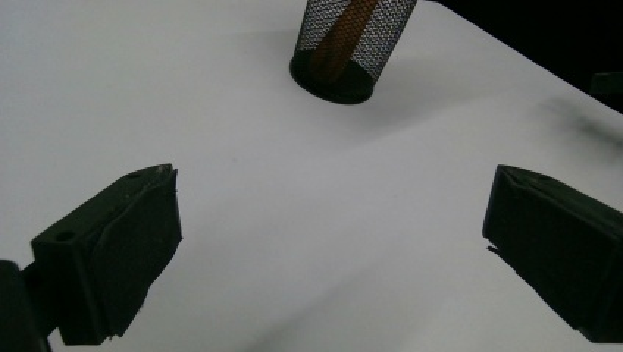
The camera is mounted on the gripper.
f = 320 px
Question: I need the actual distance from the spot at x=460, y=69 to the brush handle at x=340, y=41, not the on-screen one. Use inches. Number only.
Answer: 9.9

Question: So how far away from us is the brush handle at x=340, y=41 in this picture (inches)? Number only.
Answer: 9.6

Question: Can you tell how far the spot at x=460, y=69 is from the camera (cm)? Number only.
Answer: 41.8

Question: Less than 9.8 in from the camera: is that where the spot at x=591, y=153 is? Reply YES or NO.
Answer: NO

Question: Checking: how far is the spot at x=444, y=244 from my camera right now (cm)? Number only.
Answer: 20.8

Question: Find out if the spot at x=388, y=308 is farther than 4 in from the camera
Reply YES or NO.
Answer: YES

